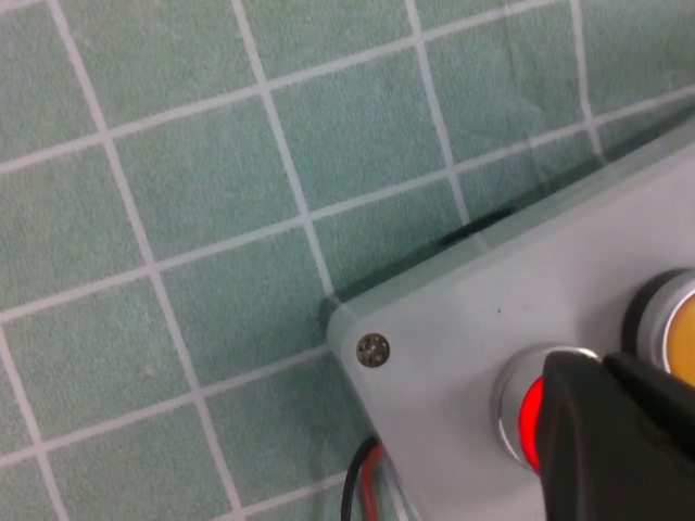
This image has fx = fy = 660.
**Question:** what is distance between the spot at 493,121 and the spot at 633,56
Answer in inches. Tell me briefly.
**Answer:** Around 1.9 in, point to point.

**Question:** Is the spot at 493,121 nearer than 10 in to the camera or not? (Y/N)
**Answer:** Y

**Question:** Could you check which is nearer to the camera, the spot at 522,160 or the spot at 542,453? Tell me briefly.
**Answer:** It looks like the spot at 542,453 is nearer.

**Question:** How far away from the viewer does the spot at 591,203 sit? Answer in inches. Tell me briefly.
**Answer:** The spot at 591,203 sits about 5.5 in away.

